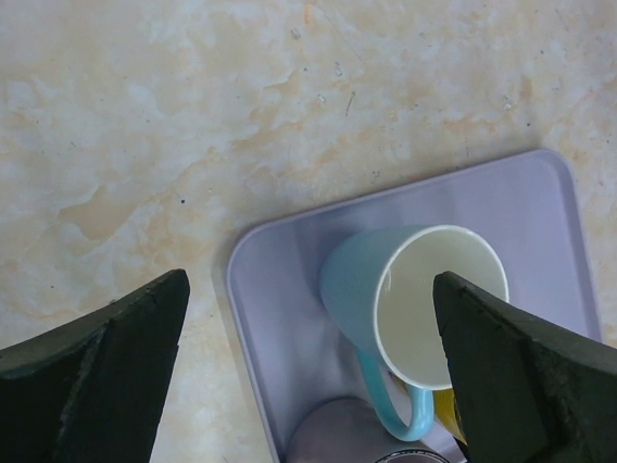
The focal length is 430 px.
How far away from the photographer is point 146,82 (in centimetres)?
26.2

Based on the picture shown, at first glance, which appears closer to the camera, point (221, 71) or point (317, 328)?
point (221, 71)

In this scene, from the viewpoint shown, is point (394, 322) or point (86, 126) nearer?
point (86, 126)

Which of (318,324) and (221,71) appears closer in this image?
(221,71)

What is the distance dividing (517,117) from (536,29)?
0.08m

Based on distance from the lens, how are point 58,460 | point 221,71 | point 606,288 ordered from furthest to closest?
point 606,288, point 221,71, point 58,460

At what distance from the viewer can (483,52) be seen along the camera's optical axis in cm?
34.5

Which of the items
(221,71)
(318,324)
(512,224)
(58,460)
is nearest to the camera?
(58,460)

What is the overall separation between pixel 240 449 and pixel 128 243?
156 millimetres

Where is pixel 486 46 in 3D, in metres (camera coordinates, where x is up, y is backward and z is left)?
(0.153, -0.346, -0.147)

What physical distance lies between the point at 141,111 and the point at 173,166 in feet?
0.13

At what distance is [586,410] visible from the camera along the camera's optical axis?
0.07 metres

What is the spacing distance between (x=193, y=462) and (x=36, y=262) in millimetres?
160

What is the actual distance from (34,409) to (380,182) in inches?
10.83

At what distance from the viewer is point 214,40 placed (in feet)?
0.90

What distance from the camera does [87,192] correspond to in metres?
0.25

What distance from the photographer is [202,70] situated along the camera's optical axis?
10.74 inches

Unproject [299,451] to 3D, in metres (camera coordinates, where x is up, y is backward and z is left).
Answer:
(-0.142, -0.273, 0.006)

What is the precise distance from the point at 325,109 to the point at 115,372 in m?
0.24

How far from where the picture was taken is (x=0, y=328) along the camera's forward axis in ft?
0.79

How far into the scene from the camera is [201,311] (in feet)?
0.91

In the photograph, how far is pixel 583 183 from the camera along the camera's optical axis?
1.263ft

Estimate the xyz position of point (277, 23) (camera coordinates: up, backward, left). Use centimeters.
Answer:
(14.3, -28.8, 2.1)
